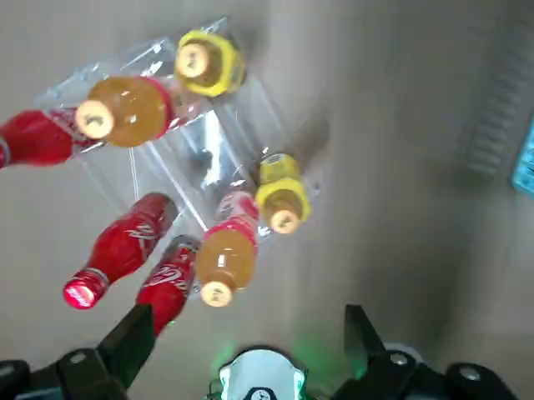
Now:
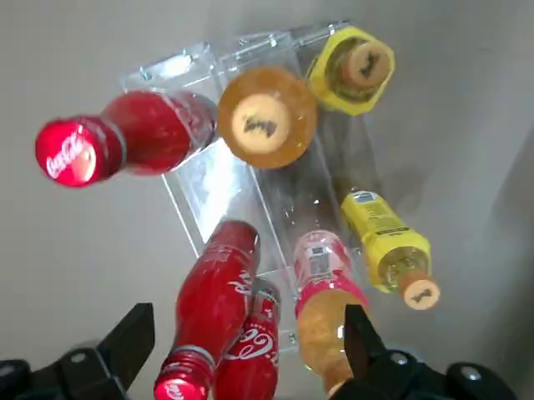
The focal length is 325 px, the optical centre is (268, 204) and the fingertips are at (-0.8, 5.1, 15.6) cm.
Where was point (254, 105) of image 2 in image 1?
[87, 107]
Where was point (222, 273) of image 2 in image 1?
[122, 226]
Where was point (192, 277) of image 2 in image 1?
[104, 231]
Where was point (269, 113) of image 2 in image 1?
[96, 111]
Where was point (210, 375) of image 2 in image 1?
[101, 285]
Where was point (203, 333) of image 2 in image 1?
[102, 261]
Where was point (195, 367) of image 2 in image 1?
[91, 279]
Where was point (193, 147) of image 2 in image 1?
[79, 142]
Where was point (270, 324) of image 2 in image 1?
[183, 264]
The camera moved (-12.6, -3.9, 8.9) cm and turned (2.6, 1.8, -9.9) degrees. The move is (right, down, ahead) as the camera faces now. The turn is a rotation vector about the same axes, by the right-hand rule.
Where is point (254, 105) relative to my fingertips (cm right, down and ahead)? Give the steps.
In image 1: (87, 107)
Lens distortion: small
Without the rotation = (87, 107) rotated by (-2.6, -1.8, 9.9) degrees = (95, 91)
Parallax in x = 95 - 254 = -159 px
Pixels from centre = 95 - 268 = -173 px
Depth = (focal length × move right - pixels from centre × move ahead) / parallax = (325 × (-12.6) - (-173) × 8.9) / (-159) = (-4095 - (-1539.7)) / (-159) = -2555.3 / (-159) = 16.1 cm
Right of the camera = (x - centre x) × depth / focal length = (254 - 268) × 16.1 / 325 = -0.7 cm
Down from the camera = (y - centre y) × depth / focal length = (105 - 204) × 16.1 / 325 = -4.9 cm
From the fingertips = (right, down, depth) - fingertips = (-0.7, -4.9, 16.1) - (-0.8, 5.1, 15.6) = (0.1, -10.0, 0.5) cm
Would closing now pinch that exact spot? no
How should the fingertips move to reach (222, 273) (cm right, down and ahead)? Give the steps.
In image 1: (122, 226)
Lens distortion: small
Without the rotation = (122, 226) rotated by (-2.6, -1.8, 9.9) degrees = (106, 214)
Parallax in x = 106 - 222 = -116 px
Pixels from centre = 106 - 268 = -162 px
Depth = (focal length × move right - pixels from centre × move ahead) / parallax = (325 × (-12.6) - (-162) × 8.9) / (-116) = (-4095 - (-1441.8)) / (-116) = -2653.2 / (-116) = 22.9 cm
Right of the camera = (x - centre x) × depth / focal length = (222 - 268) × 22.9 / 325 = -3.2 cm
Down from the camera = (y - centre y) × depth / focal length = (273 - 204) × 22.9 / 325 = 4.9 cm
From the fingertips = (right, down, depth) - fingertips = (-3.2, 4.9, 22.9) - (-0.8, 5.1, 15.6) = (-2.4, -0.2, 7.3) cm
Would closing now pinch that exact spot? no
